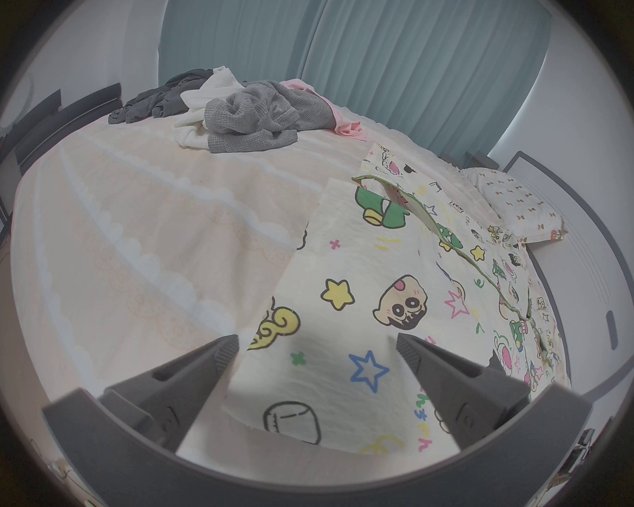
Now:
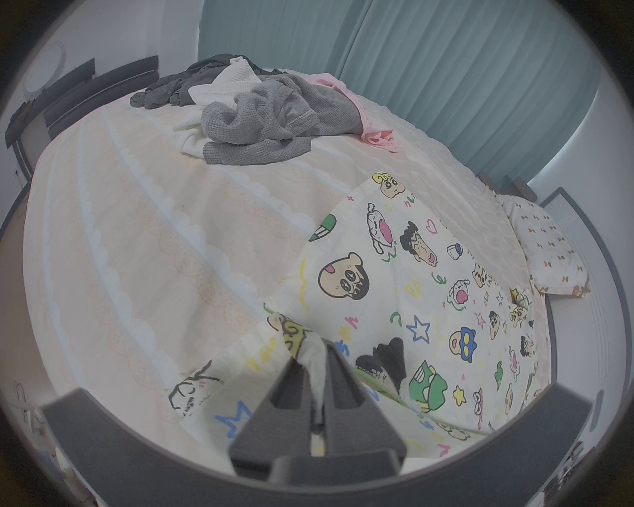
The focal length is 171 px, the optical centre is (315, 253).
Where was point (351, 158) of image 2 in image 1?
[332, 145]
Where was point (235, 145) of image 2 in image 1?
[238, 134]
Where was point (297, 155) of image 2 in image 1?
[288, 144]
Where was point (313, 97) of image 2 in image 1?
[290, 98]
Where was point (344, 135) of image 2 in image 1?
[320, 129]
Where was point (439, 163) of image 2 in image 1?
[403, 147]
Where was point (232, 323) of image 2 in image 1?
[275, 260]
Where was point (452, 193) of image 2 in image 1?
[420, 168]
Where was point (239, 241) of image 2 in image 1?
[263, 200]
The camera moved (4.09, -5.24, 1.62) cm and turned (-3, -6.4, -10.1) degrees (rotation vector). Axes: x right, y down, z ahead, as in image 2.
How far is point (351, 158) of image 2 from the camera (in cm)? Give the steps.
Same point in image 1: (332, 145)
Lens distortion: too large to triangulate
Estimated depth ≈ 25.0 cm
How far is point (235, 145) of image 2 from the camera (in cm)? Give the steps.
Same point in image 1: (238, 134)
Lens distortion: too large to triangulate
Estimated depth ≈ 16.5 cm
